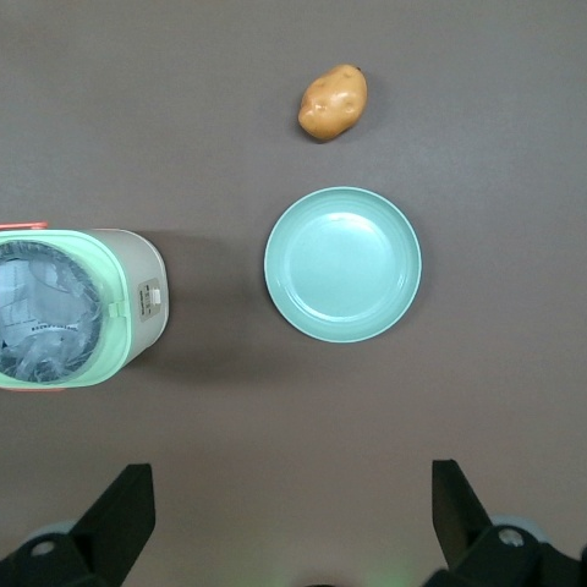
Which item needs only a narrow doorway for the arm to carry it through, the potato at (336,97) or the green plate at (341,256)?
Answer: the potato
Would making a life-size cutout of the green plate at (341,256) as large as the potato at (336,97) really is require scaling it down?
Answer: yes
